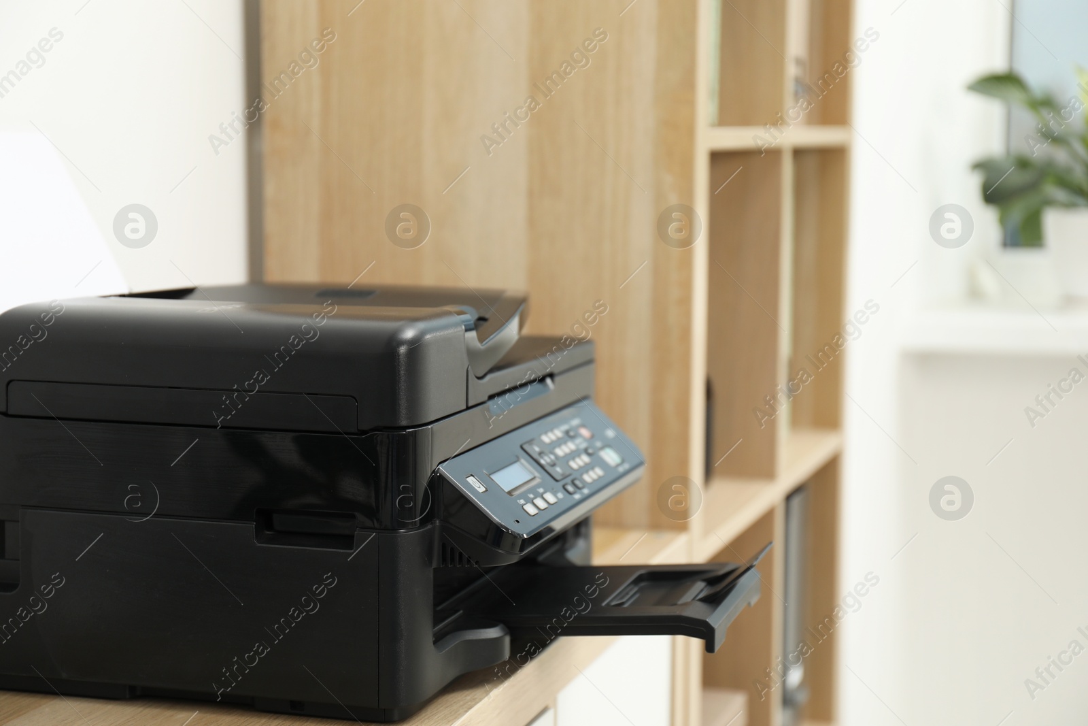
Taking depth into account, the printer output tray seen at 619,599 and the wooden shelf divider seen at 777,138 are 0.70 meters apart.
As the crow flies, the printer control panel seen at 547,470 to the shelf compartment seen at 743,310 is 0.71 meters.
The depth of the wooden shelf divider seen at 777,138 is 1.76 meters.
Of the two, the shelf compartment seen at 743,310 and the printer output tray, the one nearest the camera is the printer output tray.
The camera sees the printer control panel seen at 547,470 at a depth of 1.21 meters.
